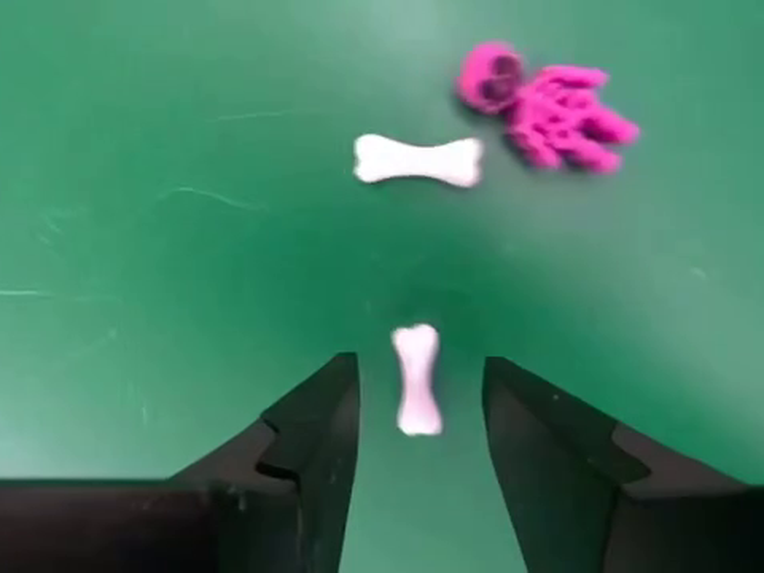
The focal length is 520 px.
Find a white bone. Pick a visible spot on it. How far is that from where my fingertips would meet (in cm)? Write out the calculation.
Where the fingertips would meet: at (428, 375), depth ≈ 10.9 cm
White bone: at (417, 379), depth ≈ 11.3 cm
Ahead = object depth - fingertip depth = 11.3 - 10.9 = 0.4 cm
Right of the fingertips ≈ -0.2 cm
Down from the fingertips ≈ 0.2 cm
Straight-line distance = sqrt(ahead^2 + right^2 + down^2) = sqrt(0.4^2 + (-0.2)^2 + 0.2^2) = 0.5 cm
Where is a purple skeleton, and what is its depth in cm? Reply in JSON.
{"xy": [546, 109], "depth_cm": 9.6}
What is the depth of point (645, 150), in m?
0.102
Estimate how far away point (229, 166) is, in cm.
10.5
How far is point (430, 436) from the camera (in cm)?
11.6
